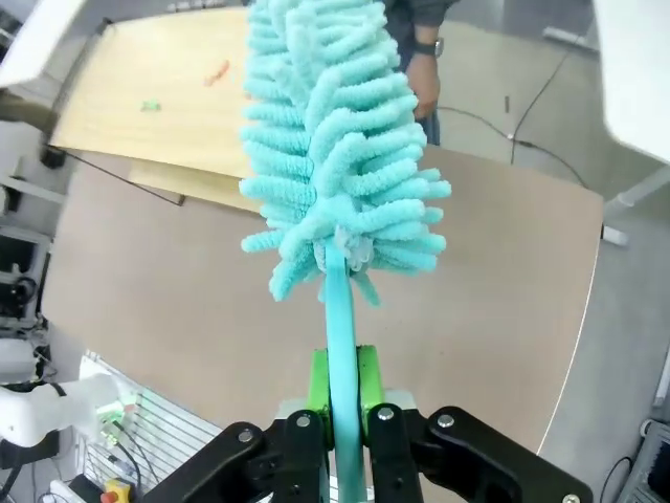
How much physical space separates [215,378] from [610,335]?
54.95 inches

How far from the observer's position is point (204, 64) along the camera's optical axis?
349mm

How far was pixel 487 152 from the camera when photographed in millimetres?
1464

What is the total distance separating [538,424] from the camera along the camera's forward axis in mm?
516

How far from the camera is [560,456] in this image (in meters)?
1.177

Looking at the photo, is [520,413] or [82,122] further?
[520,413]

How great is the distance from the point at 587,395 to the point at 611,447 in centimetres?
28.0

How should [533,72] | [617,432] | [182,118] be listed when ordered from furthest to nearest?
[533,72], [617,432], [182,118]

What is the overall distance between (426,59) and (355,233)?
1.775ft

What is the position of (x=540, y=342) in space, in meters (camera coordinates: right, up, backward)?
(0.335, -0.124, -0.533)

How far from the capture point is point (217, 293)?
0.689 meters

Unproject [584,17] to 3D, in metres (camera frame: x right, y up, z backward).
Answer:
(1.288, 1.238, -1.305)

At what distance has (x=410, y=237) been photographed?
0.131 metres

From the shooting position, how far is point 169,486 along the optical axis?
0.084m

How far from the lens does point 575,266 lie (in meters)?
0.521

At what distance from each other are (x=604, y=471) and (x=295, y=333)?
4.764 feet

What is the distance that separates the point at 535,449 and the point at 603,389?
38.94 inches

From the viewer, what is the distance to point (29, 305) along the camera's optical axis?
1.672m

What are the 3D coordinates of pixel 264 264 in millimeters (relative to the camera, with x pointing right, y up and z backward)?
(-114, -2, -667)

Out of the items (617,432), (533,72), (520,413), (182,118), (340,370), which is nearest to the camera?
(340,370)

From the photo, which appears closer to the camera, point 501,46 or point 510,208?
point 510,208

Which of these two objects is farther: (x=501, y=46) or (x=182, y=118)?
(x=501, y=46)

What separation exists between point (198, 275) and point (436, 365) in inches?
18.19
